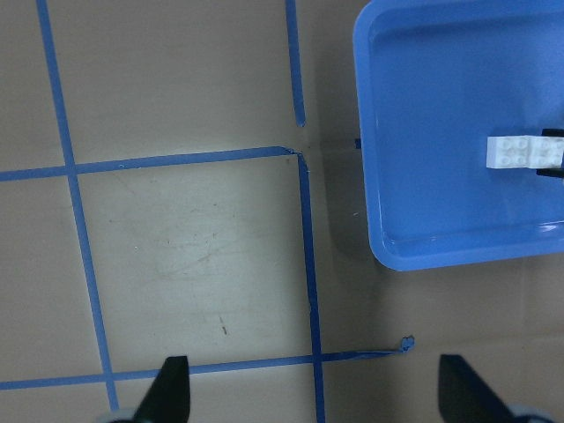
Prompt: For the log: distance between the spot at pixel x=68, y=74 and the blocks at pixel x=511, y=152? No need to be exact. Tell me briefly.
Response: 0.45 meters

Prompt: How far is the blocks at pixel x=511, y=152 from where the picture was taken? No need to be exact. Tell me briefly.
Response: 0.41 meters.

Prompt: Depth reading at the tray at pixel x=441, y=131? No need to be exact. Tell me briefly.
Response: Roughly 0.42 meters from the viewpoint.

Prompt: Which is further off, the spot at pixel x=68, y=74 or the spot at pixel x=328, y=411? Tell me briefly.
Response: The spot at pixel x=328, y=411.

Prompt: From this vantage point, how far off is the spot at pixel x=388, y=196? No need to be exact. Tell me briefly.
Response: Close to 0.44 meters.

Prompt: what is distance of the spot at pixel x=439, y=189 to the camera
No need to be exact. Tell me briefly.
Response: 0.44 meters.

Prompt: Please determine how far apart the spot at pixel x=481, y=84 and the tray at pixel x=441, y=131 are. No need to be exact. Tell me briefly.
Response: Around 0.06 meters, point to point.

